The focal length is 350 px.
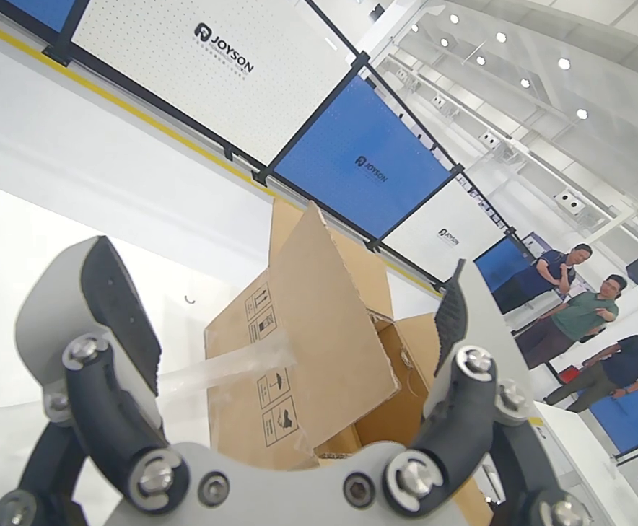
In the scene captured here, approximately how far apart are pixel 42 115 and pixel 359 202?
2.399 metres

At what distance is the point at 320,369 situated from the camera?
315 millimetres

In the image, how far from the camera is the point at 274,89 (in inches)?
86.56

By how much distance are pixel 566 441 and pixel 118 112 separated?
2.723 metres

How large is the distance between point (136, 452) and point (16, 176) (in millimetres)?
1501

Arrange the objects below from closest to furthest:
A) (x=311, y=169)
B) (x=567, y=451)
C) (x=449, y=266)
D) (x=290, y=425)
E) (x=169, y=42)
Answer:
(x=290, y=425), (x=567, y=451), (x=169, y=42), (x=311, y=169), (x=449, y=266)

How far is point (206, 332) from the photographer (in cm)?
51.2

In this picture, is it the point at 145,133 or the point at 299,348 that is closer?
the point at 299,348

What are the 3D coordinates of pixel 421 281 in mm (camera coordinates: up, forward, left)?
(-207, 4184, -1191)

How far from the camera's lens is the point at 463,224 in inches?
147.37

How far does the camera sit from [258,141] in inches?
95.97

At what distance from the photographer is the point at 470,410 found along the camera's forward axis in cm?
7.8

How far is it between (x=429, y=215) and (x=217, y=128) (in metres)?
2.208

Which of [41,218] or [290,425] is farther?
[41,218]

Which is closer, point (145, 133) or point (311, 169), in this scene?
point (145, 133)

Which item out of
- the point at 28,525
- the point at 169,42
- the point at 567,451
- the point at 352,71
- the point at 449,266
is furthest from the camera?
the point at 449,266

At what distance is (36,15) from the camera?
151.3 centimetres

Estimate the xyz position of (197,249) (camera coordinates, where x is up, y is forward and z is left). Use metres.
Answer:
(0.066, 1.603, 0.578)

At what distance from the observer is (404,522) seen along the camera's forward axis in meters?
0.058

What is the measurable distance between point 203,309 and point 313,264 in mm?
269

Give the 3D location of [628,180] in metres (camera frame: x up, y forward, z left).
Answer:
(1.345, 5.697, -5.037)

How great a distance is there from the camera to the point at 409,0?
207.52 inches

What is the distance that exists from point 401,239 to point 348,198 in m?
0.886
